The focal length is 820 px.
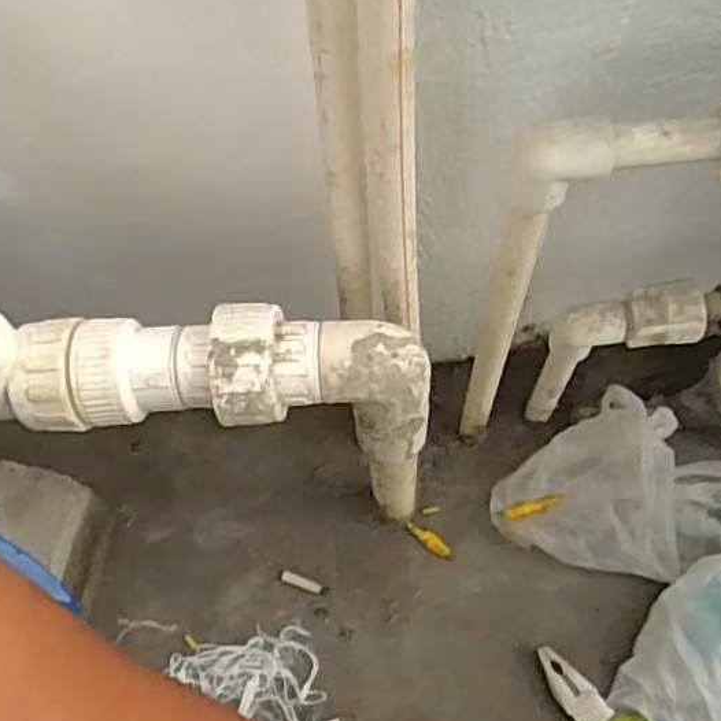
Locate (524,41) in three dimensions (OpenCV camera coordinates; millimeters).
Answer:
(81, -157, 401)

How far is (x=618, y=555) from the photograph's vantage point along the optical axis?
0.640m

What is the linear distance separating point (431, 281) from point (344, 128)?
0.867 feet

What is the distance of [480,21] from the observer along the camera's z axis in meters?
0.384

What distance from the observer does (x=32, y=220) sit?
49.7 centimetres

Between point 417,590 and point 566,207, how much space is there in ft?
1.059

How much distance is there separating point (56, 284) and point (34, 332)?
0.452 ft

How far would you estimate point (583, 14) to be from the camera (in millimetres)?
389

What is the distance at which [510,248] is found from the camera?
43.4 cm

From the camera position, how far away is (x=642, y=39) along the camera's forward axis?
0.406 metres

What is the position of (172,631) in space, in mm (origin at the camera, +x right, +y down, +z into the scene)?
(-148, 213, 654)

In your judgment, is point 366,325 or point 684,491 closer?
point 366,325

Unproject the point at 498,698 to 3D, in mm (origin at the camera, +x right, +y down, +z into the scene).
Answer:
(105, 258, 623)

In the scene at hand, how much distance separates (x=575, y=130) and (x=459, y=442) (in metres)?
0.398

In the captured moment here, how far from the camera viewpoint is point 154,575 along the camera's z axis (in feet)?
2.215

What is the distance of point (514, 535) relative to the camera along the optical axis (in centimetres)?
65.2

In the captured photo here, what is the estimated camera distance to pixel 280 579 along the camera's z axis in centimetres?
66.6

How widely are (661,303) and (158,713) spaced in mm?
393

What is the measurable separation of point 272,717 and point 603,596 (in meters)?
0.275

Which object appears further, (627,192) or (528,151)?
(627,192)

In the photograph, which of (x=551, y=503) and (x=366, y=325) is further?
(x=551, y=503)

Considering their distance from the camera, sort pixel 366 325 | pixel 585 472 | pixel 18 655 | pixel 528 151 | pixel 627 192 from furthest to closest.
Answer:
pixel 585 472, pixel 627 192, pixel 366 325, pixel 528 151, pixel 18 655

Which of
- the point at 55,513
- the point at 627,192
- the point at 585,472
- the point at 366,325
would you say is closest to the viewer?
the point at 366,325
